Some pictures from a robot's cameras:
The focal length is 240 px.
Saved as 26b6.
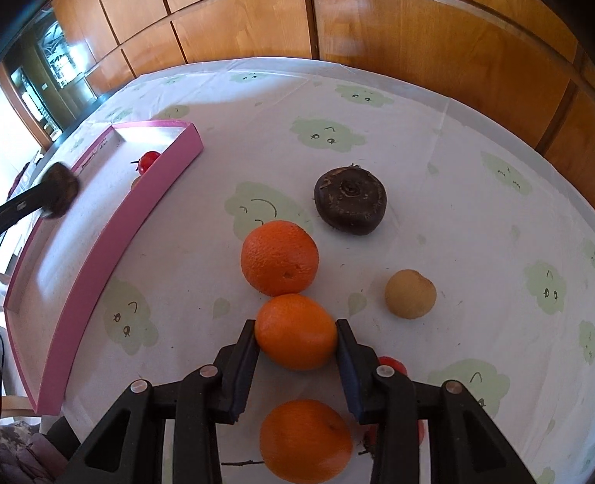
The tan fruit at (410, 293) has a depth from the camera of 10 cm.
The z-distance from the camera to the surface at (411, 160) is 17 cm.
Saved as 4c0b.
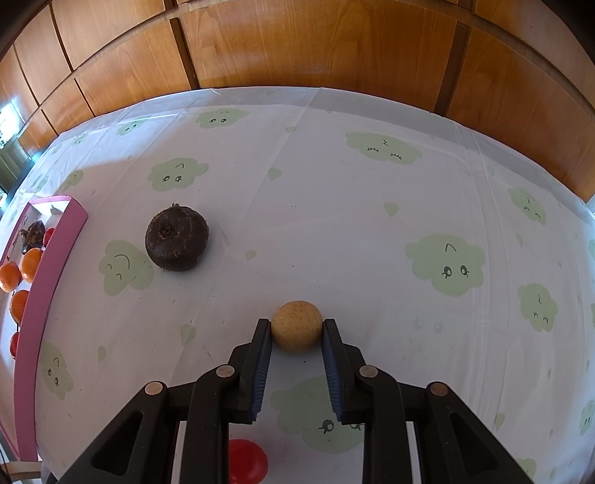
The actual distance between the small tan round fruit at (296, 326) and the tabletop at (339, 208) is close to 9 cm.
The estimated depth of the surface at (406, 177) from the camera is 18 cm.
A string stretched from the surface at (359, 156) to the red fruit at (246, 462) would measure 22 cm.
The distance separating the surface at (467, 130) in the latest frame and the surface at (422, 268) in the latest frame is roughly 23 cm.
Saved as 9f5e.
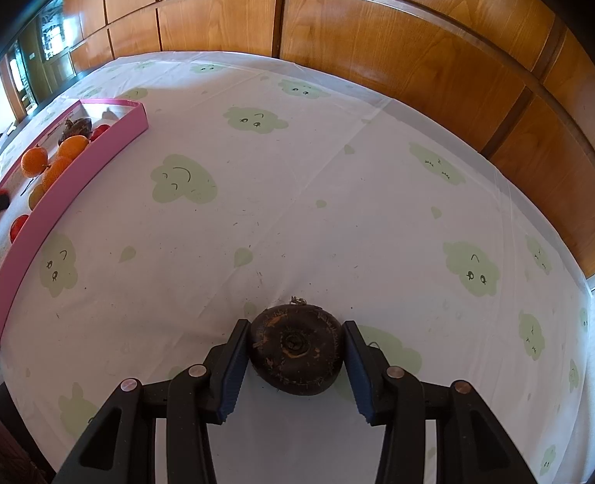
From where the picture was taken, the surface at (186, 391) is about 6 cm away.
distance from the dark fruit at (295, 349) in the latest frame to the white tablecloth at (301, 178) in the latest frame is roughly 12 cm
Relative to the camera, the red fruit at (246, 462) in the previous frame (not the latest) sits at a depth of 7 cm.
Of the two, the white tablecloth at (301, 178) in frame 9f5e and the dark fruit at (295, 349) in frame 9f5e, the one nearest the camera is the dark fruit.
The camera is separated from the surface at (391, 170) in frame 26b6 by 17 cm.
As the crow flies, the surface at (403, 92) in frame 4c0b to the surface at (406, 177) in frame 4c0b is 17 cm.
